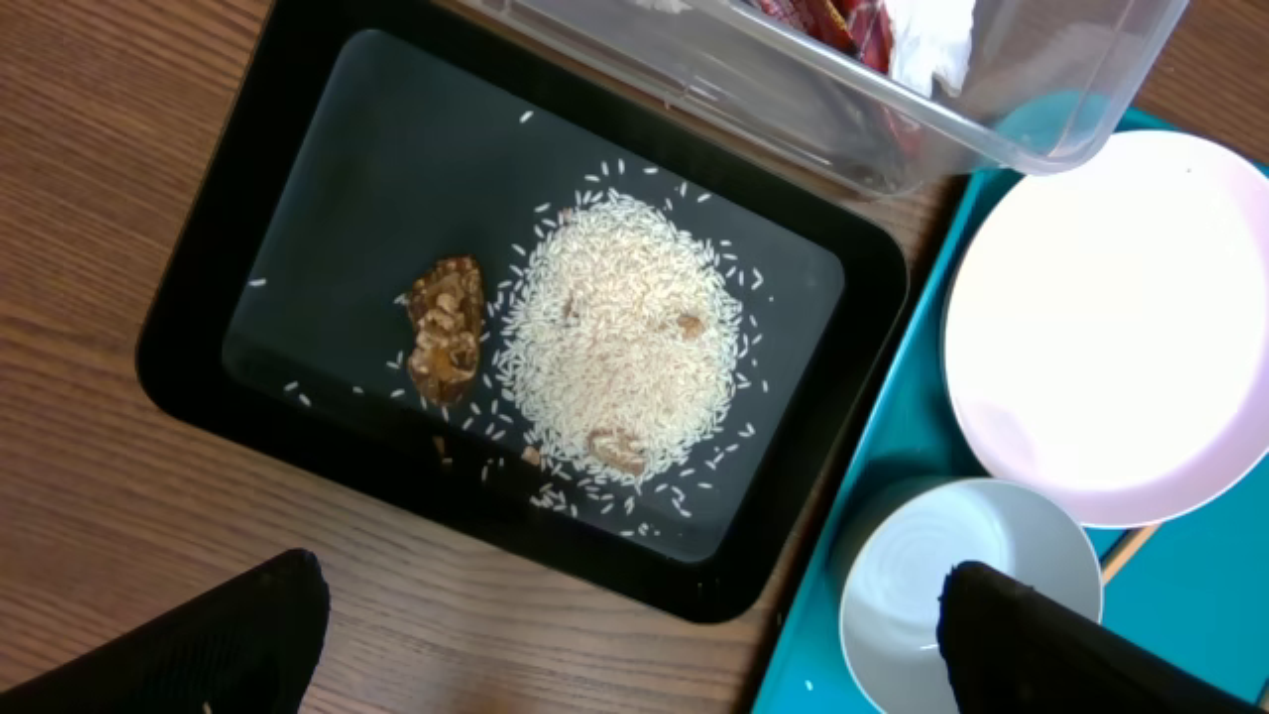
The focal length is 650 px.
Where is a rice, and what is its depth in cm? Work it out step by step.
Pixel: (619, 276)
Edge pixels: (574, 466), (673, 224)
Size in pixels = √((673 − 574)² + (466 − 224)²) = 261 px
Actual size ≈ 12.0 cm
Depth = focal length × actual size / size in pixels = 650 × 12.0 / 261 = 29.9 cm
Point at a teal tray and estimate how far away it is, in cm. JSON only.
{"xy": [1186, 605], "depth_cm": 34.2}
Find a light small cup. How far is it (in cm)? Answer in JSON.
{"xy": [936, 524], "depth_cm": 31.6}
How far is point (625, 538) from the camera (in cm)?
31.0
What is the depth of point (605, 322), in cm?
29.2
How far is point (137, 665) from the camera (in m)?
0.061
